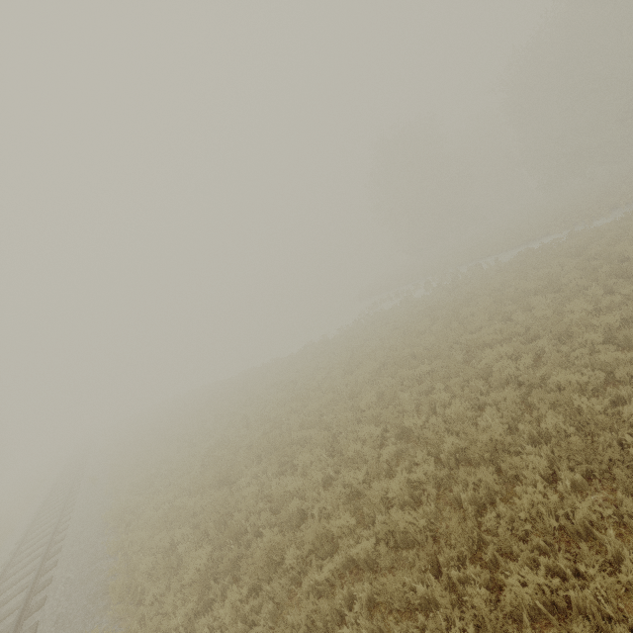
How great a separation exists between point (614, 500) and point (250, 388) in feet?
69.2

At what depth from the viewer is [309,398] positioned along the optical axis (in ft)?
47.5

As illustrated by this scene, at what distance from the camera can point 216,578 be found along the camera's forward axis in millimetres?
7191

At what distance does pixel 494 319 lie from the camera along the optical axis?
12766 mm

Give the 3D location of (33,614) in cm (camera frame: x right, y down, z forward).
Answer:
(-748, 787, 835)

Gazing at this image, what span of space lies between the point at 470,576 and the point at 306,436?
7.31m

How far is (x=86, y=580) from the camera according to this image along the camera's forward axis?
8.97 m

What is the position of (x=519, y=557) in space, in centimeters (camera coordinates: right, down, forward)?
(286, 339, 445)

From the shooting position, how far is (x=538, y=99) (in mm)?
34062

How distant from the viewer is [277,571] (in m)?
6.55

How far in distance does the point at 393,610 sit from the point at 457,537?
4.60ft

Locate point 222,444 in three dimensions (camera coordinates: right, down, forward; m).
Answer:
(-4.16, 5.64, 13.93)

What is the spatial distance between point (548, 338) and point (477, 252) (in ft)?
79.9

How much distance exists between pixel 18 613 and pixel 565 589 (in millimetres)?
12530

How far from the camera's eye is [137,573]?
822 centimetres

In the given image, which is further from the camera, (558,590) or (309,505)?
(309,505)

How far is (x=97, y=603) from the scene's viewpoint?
7695 mm

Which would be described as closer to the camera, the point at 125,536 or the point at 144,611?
the point at 144,611

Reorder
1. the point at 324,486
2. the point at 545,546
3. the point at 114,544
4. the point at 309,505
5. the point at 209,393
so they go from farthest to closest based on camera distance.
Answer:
the point at 209,393, the point at 114,544, the point at 324,486, the point at 309,505, the point at 545,546

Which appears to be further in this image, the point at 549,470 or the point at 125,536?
the point at 125,536

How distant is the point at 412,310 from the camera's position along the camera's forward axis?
789 inches

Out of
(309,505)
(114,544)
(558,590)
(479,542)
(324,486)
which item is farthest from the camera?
(114,544)
